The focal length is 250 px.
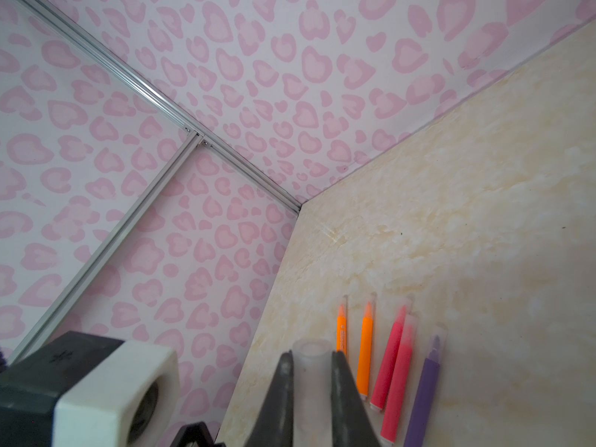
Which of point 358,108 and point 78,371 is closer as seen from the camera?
point 78,371

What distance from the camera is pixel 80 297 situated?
0.54 meters

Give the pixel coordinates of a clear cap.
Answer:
[311,371]

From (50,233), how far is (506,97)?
0.92 m

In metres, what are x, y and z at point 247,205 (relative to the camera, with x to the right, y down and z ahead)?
(-0.168, -0.057, 0.855)

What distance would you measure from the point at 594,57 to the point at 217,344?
0.88 m

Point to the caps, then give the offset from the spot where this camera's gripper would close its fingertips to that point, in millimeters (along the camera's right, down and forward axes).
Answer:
(438, 332), offset (161, 68, 190)

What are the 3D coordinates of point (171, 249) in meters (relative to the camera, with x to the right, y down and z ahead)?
(-0.340, 0.066, 0.692)

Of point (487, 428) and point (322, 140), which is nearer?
point (487, 428)

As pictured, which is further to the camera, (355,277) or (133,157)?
(133,157)

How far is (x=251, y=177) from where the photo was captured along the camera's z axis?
87.0cm

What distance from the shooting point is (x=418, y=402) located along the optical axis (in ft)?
0.84

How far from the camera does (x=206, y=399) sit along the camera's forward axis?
0.64m

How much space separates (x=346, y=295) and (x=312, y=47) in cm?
48.0

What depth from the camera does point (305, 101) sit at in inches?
24.53

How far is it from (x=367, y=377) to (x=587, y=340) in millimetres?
222

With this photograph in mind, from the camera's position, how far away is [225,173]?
841mm

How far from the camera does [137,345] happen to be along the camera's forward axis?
10.2 cm

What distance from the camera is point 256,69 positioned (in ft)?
1.99
